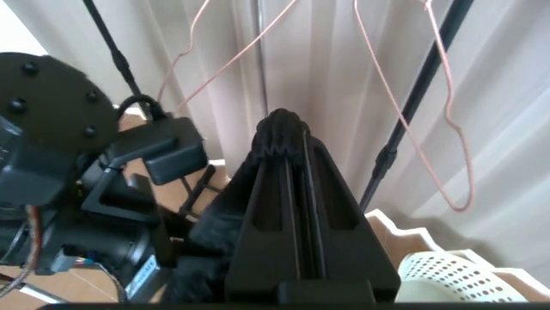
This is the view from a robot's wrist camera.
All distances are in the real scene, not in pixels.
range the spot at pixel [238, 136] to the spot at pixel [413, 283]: 93.8 cm
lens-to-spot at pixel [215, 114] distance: 106.8 cm
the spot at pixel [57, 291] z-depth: 117.9 cm
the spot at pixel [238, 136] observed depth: 120.9 cm
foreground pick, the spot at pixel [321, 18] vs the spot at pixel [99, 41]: the spot at pixel [321, 18]
